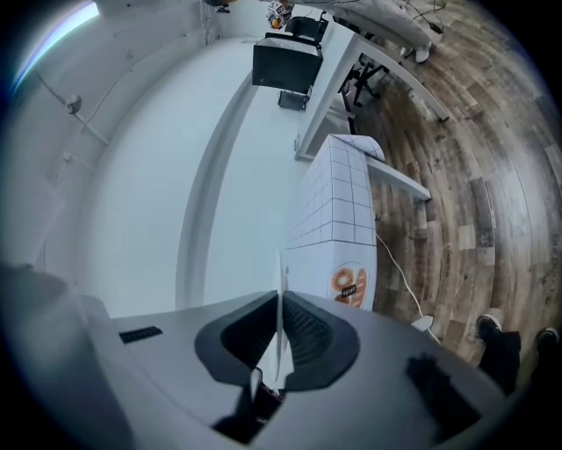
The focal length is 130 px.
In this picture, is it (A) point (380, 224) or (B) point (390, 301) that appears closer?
(B) point (390, 301)

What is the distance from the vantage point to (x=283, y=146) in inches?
37.09

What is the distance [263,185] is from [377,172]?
664 mm

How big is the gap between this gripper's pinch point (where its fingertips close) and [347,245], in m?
0.25

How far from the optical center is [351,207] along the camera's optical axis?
32.3 centimetres

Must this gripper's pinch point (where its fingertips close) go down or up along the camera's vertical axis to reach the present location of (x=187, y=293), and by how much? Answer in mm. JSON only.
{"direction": "down", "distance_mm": 387}

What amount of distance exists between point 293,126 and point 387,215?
1018mm

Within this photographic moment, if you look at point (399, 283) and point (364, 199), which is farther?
point (399, 283)

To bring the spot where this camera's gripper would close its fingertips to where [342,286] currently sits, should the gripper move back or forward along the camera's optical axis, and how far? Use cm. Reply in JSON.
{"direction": "forward", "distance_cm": 16.7}

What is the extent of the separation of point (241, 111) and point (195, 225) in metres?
1.01

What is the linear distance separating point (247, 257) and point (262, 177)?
0.54m

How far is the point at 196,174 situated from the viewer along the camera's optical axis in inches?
29.15

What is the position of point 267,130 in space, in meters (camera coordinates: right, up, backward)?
(-0.115, 0.754, -0.950)

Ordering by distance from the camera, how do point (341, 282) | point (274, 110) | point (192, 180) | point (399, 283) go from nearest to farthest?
point (341, 282) < point (399, 283) < point (192, 180) < point (274, 110)

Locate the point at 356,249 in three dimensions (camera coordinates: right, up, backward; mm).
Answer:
(185, -64, -297)

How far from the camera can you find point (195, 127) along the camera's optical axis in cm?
78.0

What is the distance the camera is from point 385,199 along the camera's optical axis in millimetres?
784

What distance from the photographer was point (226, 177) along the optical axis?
832 millimetres

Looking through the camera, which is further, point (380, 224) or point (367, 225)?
point (380, 224)

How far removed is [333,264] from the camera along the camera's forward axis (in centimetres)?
29.0

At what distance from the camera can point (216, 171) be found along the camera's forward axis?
81.9cm

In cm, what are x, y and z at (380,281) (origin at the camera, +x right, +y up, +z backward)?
(65.1, -38.5, -71.2)

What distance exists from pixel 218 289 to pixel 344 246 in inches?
30.48

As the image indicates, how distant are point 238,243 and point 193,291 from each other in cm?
42.7

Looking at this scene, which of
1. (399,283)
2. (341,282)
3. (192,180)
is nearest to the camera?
(341,282)

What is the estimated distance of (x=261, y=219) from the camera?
0.83 metres

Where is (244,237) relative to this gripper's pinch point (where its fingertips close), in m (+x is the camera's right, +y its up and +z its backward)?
(-0.222, -0.037, -0.696)
